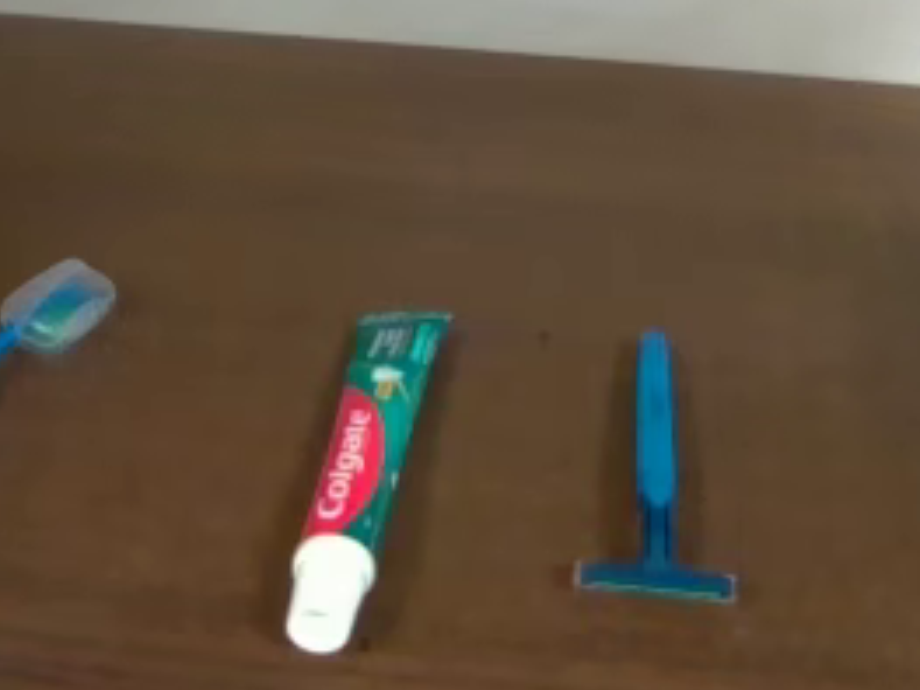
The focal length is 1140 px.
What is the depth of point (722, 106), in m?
0.58
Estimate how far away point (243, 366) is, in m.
0.38
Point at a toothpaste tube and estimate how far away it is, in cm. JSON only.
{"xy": [397, 337], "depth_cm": 38.0}
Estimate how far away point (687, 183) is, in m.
0.51
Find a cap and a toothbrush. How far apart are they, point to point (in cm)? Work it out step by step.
Cap: pixel (334, 569), depth ≈ 28.6 cm
Toothbrush: pixel (61, 302), depth ≈ 39.1 cm
Difference across the image ≈ 12.6 cm
Depth difference = 39.1 - 28.6 = 10.5 cm
Straight-line distance = sqrt(difference across the image^2 + depth difference^2) = sqrt(12.6^2 + 10.5^2) = 16.4 cm
